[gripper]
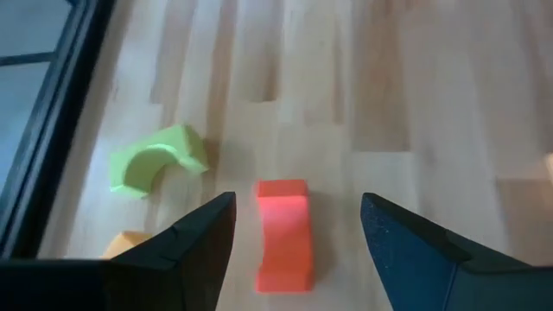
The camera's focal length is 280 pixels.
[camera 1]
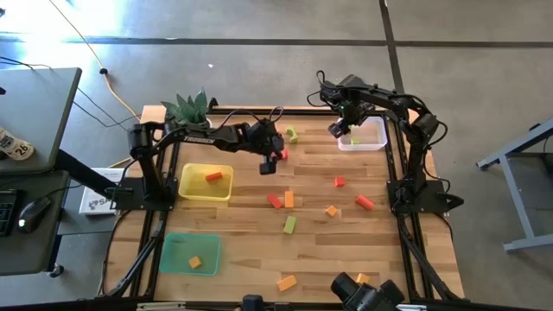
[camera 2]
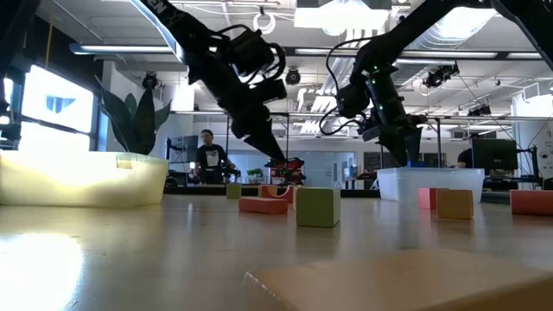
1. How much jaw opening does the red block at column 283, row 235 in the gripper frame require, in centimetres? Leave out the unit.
2.9
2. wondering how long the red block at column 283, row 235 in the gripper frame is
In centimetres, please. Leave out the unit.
6.1
